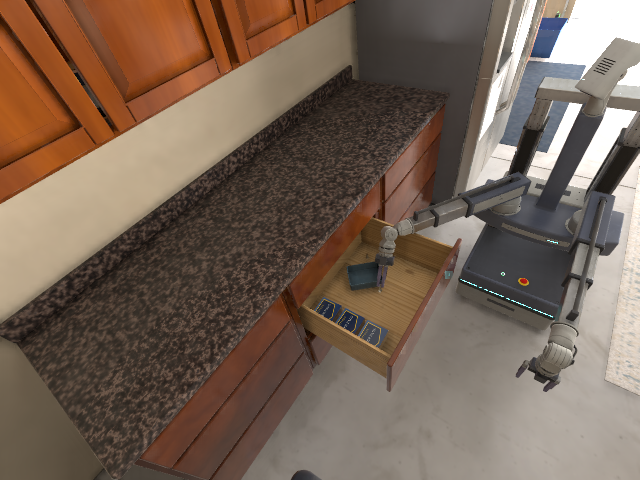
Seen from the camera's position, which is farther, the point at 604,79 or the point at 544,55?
the point at 544,55

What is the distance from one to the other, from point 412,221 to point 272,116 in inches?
35.20

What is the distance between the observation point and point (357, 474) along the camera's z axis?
145.0 centimetres

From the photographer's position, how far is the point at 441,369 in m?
1.696

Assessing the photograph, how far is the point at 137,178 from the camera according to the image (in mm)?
1236

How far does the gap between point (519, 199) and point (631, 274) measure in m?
0.998

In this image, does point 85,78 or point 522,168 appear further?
point 522,168

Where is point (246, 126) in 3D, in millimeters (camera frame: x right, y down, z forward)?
(-355, -548, 1572)

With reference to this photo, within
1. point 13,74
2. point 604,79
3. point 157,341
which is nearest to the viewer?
point 13,74

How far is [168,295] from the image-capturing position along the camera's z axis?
1.128 m

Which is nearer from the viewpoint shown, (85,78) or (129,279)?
(85,78)

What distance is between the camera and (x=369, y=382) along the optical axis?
67.06 inches

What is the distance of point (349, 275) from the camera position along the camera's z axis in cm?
164.8

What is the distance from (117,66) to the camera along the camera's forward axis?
0.778 metres

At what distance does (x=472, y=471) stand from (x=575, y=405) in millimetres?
585

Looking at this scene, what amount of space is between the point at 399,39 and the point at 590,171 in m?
1.872

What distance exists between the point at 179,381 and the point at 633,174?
3.239 metres

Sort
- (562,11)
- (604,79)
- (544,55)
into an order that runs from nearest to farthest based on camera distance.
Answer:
(604,79), (544,55), (562,11)

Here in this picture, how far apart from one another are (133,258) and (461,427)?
5.313ft

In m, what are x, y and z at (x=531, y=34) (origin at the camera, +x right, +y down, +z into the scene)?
(1.123, -1.091, 1.729)

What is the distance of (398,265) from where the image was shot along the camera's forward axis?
5.414ft

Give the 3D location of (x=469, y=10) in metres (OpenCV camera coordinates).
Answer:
(0.710, -1.090, 1.547)

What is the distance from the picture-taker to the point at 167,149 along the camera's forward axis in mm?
1291
